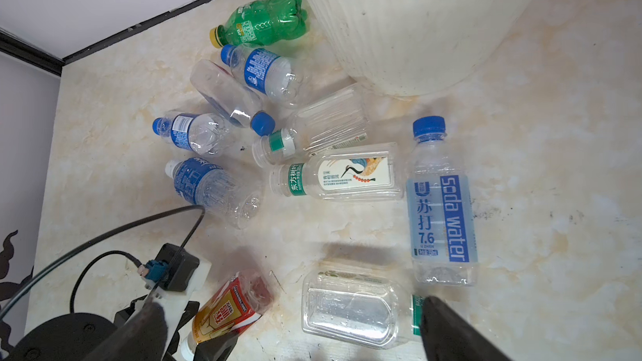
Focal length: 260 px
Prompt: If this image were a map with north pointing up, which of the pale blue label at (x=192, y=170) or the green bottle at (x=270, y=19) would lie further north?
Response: The green bottle.

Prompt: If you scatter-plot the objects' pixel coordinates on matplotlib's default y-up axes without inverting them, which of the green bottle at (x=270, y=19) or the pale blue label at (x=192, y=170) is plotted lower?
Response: The green bottle.

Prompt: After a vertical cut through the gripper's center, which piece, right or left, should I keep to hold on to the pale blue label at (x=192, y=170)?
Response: Left.

